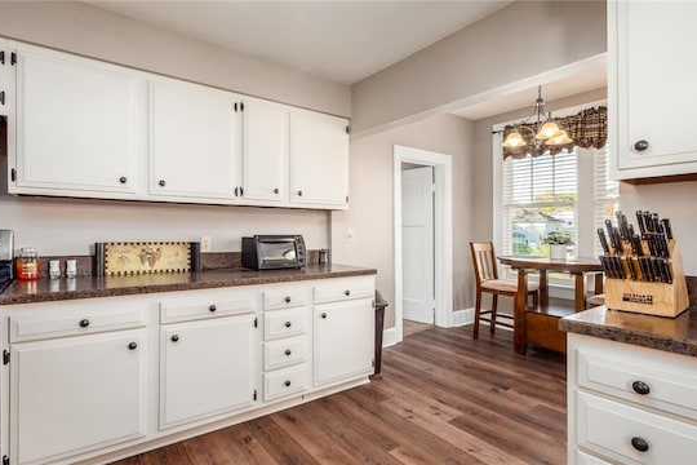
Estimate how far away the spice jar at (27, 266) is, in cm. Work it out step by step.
Opposite edges: (27, 247), (27, 280)
Physical size ≈ 18.4 cm
Size in pixels = 280 − 247 = 33 px
Focal length ≈ 380 px
Distance from the camera = focal length × physical size / size in pixels = 380 × 18.4 / 33 = 211.9 cm
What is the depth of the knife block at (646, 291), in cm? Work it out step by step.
Opposite edges: (604, 280), (686, 280)
Physical size ≈ 29.6 cm
Size in pixels = 686 − 604 = 82 px
Distance from the camera = focal length × physical size / size in pixels = 380 × 29.6 / 82 = 137.2 cm
